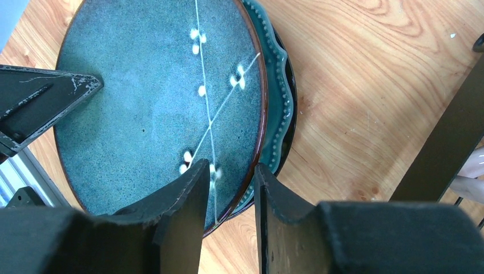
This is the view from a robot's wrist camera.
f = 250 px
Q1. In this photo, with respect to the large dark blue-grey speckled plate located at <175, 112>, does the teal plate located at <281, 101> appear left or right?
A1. right

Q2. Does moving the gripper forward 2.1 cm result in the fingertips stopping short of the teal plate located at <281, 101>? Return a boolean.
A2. true

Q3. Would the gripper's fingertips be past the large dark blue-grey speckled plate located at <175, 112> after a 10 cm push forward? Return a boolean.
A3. true

